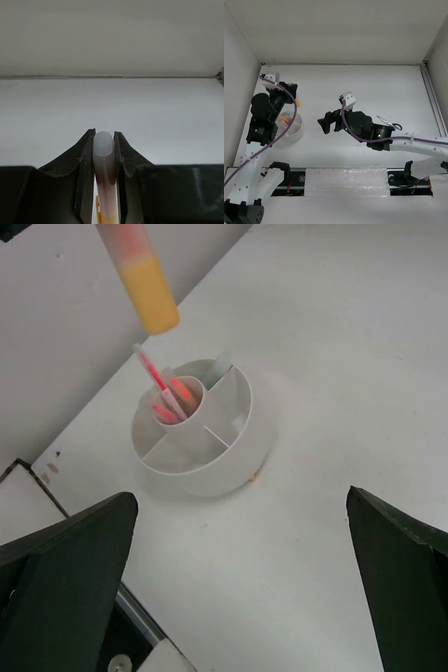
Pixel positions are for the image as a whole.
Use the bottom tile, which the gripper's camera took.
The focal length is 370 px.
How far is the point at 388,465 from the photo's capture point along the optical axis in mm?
385

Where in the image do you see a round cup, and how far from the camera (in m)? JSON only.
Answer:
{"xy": [187, 396], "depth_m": 0.400}

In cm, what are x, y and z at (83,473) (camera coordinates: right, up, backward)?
(-20.7, -3.8, -56.2)

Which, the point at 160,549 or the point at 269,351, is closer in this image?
the point at 160,549

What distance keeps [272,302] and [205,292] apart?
0.138 m

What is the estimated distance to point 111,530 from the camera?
12.7 cm

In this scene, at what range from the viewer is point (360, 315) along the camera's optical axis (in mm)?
489

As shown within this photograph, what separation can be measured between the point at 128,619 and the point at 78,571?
0.365 metres

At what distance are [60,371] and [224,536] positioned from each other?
38.7cm

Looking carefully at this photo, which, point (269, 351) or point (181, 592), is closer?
point (181, 592)

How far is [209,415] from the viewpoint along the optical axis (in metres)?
0.386

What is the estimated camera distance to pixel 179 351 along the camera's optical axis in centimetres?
60.0

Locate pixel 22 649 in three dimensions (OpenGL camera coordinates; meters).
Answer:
(-0.043, -0.043, -0.080)

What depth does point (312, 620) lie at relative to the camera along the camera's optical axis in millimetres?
349

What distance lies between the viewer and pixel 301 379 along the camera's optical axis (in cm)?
48.0

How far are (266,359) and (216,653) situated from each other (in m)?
0.371

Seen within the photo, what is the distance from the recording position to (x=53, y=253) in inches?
20.63

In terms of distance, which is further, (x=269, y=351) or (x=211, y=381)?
(x=269, y=351)
